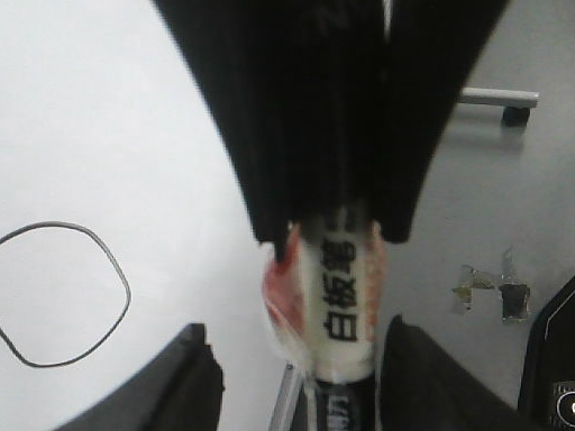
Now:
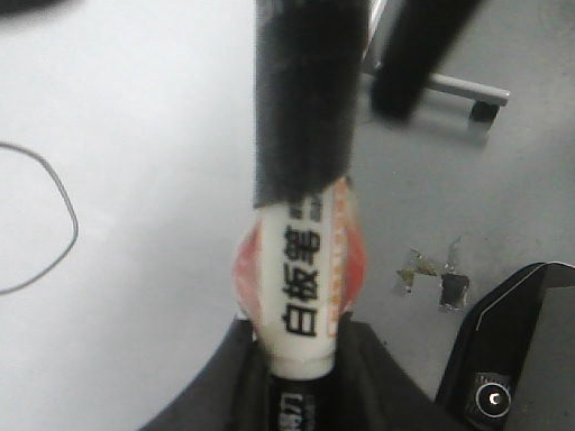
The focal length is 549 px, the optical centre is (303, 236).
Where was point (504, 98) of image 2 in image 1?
[534, 99]
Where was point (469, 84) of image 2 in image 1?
[497, 92]
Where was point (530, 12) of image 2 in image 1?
[546, 12]
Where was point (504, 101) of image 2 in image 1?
[534, 103]
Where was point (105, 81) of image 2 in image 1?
[138, 151]
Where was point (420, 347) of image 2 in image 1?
[489, 364]
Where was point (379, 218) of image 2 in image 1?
[425, 238]
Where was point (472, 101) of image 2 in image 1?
[502, 108]
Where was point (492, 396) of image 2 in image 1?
[574, 406]
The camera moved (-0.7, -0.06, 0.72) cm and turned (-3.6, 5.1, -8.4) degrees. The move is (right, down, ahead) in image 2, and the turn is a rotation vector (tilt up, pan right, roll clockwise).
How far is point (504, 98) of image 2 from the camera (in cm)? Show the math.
Same point in image 1: (534, 99)
Lens distortion: small
With the camera's turn undone = (534, 99) rotated by (3.6, -5.1, 8.4) degrees = (501, 99)
Disparity in x = 501 − 504 = -3 px, too small to triangulate
Depth ≈ 128.6 cm
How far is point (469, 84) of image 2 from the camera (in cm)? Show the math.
Same point in image 1: (497, 92)
Lens distortion: small
With the camera's turn undone = (497, 92) rotated by (3.6, -5.1, 8.4) degrees = (467, 86)
Disparity in x = 467 − 469 = -2 px, too small to triangulate
Depth ≈ 132.0 cm
